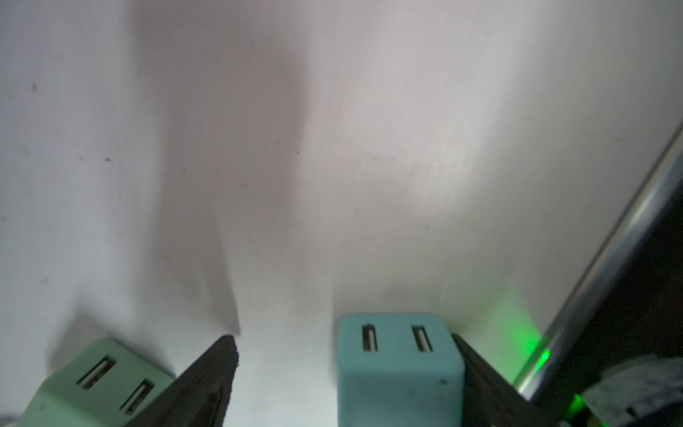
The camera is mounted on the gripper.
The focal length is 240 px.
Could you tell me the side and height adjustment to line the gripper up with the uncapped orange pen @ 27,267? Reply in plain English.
I'd need a view that shows the uncapped orange pen, and this one doesn't.
Locate a metal rail and estimate the distance from the camera (meters).
609,266, 0.083m
